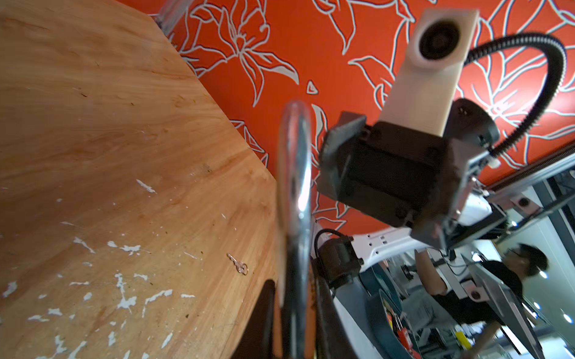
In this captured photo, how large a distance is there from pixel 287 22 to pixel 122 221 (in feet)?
2.041

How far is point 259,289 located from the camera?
378mm

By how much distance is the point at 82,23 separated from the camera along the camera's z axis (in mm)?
369

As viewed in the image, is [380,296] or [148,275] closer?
[148,275]

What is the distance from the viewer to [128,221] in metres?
0.266

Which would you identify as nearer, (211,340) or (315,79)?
(211,340)

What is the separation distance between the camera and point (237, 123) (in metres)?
0.725

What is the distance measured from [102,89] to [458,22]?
45.9cm

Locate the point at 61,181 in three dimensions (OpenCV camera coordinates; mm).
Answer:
(-250, 2, 233)

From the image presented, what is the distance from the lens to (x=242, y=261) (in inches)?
15.05

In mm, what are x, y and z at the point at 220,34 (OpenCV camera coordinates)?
(-212, -430, 640)

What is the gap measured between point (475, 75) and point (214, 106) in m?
0.743

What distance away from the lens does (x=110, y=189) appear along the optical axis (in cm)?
26.8

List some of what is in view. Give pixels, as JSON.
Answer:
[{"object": "long silver shackle", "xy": [294, 186]}]

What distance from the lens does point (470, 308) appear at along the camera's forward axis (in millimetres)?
666

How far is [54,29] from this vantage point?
12.56 inches

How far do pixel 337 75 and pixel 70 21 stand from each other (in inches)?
23.16

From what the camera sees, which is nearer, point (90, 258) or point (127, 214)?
point (90, 258)
